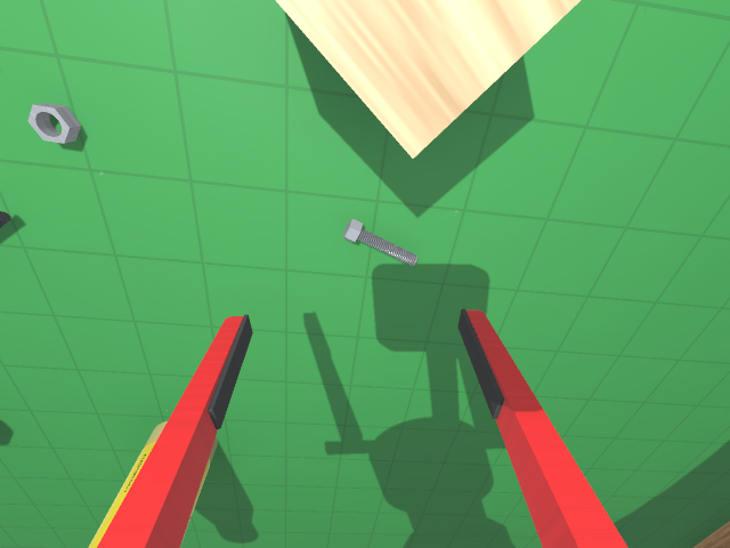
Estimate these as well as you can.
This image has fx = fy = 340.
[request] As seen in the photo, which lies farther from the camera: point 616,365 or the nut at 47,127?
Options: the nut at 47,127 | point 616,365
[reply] point 616,365
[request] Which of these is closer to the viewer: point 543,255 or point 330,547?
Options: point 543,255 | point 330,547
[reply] point 543,255
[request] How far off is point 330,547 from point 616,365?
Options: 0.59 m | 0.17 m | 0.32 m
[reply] 0.32 m
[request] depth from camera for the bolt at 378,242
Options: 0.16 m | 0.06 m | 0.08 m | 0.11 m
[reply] 0.16 m
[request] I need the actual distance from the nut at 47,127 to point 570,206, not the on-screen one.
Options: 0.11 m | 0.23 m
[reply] 0.23 m
